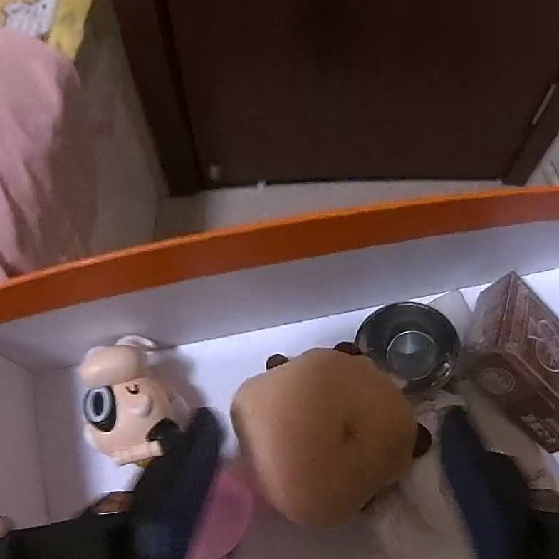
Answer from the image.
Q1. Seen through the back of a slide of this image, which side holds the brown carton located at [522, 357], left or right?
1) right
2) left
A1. 2)

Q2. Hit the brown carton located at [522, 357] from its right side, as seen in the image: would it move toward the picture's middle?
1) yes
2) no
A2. 1)

